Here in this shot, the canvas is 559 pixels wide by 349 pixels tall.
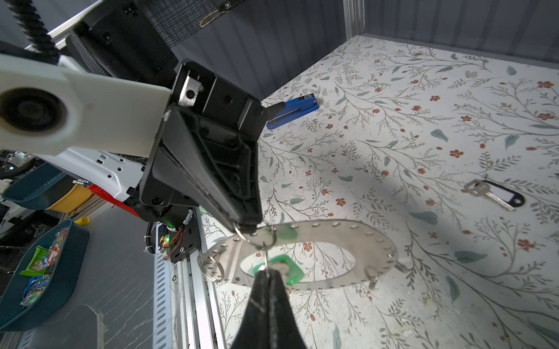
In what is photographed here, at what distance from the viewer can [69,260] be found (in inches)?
20.06

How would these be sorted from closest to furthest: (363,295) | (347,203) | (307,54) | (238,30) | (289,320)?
1. (289,320)
2. (363,295)
3. (347,203)
4. (238,30)
5. (307,54)

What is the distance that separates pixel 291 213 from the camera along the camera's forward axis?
380 millimetres

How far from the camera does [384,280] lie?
0.873 ft

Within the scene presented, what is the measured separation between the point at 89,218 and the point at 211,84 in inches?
31.84

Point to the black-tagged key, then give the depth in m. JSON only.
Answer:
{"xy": [495, 195], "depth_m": 0.271}

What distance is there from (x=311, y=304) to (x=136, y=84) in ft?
1.038

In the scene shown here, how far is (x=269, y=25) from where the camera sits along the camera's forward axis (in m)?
0.612

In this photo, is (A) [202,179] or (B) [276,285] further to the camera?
(A) [202,179]

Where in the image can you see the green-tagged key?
[292, 269]

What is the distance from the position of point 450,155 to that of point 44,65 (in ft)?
1.544

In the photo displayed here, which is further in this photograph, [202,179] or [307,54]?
[307,54]

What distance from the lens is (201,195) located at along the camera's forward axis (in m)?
0.104

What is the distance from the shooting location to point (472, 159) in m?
0.311

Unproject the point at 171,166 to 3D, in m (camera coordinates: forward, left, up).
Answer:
(0.120, 0.059, 0.002)

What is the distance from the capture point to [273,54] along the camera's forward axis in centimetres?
66.5

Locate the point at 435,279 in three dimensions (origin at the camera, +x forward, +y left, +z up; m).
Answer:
(0.247, -0.210, -0.130)

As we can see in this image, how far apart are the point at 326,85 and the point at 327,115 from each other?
13.5 centimetres

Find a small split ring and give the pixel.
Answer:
(242, 237)

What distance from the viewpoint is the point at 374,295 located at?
261mm
